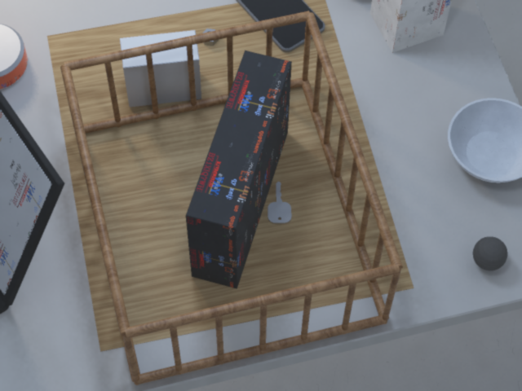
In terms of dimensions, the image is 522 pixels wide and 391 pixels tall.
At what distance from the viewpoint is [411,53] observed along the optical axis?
1558 millimetres

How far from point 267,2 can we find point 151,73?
24.1cm

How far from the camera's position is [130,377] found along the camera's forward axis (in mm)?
1347

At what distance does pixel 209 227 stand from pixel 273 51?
0.362 m

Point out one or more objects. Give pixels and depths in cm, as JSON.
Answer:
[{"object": "box", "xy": [239, 169], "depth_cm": 129.5}, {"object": "key", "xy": [279, 209], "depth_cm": 144.4}]

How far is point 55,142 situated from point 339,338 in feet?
1.400

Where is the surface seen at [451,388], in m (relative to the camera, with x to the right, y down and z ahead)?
(0.324, 0.330, 2.063)

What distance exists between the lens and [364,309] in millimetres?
1389

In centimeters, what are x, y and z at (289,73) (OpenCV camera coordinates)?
(3.2, -13.7, 136.6)

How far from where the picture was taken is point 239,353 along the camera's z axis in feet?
4.421

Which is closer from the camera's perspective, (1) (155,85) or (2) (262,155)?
(2) (262,155)

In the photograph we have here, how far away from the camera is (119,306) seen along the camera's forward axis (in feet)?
4.019

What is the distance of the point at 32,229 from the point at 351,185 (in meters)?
0.360

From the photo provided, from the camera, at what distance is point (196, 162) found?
1.478 metres

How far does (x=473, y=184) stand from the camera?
57.77 inches

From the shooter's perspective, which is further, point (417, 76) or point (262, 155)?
point (417, 76)

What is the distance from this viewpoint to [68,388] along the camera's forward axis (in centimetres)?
134.0

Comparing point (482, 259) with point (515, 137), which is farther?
point (515, 137)
